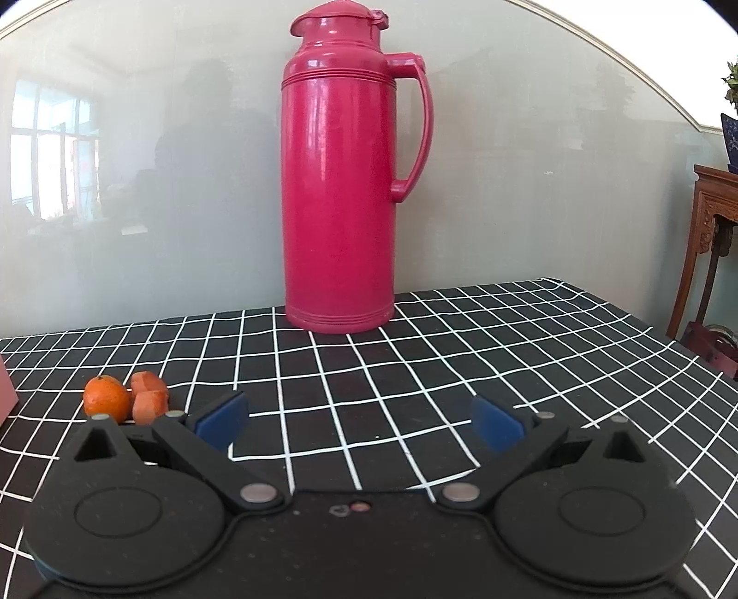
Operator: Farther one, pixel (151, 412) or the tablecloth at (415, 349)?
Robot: The tablecloth at (415, 349)
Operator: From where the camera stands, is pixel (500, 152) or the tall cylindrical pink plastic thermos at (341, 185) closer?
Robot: The tall cylindrical pink plastic thermos at (341, 185)
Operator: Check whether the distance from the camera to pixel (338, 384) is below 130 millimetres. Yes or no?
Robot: No
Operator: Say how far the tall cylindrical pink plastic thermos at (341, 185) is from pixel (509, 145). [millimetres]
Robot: 340 millimetres
